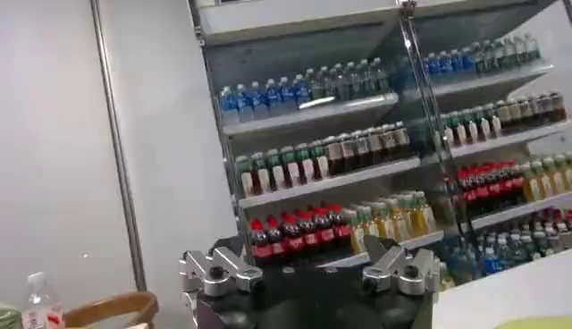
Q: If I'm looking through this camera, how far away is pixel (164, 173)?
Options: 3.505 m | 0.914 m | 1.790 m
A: 1.790 m
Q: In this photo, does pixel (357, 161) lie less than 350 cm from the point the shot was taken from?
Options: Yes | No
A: Yes
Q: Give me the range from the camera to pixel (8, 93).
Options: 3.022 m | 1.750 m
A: 1.750 m
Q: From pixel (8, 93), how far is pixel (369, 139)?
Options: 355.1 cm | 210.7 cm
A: 210.7 cm
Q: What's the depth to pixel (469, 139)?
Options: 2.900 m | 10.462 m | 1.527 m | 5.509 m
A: 1.527 m
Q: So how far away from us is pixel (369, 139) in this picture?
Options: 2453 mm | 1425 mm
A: 1425 mm
